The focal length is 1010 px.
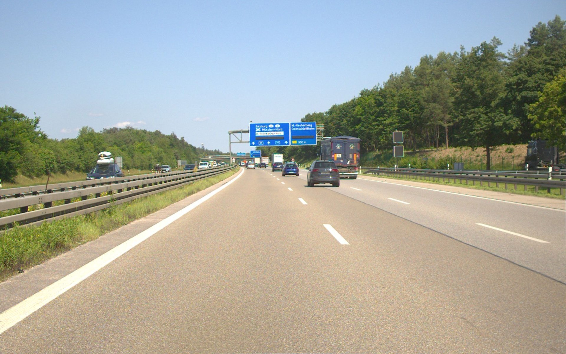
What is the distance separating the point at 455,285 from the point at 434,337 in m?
3.72

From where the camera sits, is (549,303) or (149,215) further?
(149,215)

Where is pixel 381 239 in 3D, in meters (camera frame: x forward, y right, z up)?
(19.31, 1.92, -1.25)

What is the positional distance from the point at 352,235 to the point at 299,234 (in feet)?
3.82

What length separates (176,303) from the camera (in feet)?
34.8

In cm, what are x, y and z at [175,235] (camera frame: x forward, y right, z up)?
(1982, -206, -121)

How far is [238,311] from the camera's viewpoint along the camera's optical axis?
10.1 m

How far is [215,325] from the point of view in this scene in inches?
367

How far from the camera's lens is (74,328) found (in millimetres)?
9075

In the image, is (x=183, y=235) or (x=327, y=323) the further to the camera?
(x=183, y=235)

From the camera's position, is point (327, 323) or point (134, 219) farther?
point (134, 219)

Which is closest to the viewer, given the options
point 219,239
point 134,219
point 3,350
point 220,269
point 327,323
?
point 3,350

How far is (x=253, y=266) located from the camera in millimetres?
14304

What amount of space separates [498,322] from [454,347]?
1.41 m

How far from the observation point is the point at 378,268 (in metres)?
14.1

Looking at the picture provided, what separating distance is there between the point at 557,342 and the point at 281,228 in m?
13.9

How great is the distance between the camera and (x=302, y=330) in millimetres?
8999

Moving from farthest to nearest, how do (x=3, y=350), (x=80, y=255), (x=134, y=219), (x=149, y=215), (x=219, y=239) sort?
(x=149, y=215), (x=134, y=219), (x=219, y=239), (x=80, y=255), (x=3, y=350)

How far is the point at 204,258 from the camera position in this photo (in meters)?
15.4

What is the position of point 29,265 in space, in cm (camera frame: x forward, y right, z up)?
(1398, -348, -126)

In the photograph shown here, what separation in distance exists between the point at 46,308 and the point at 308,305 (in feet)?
8.77

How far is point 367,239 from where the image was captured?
19.3 meters

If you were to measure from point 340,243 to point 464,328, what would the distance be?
9.40 metres
